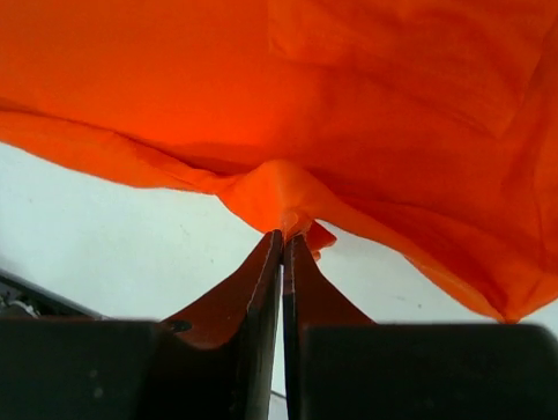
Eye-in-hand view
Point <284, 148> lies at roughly 324 mm from the camera.
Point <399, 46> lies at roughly 258 mm from the camera.
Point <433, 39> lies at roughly 247 mm from the camera.
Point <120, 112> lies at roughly 383 mm from the camera.
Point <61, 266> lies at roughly 552 mm from the camera.
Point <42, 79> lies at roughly 414 mm from the camera.
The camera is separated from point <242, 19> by 293 mm.
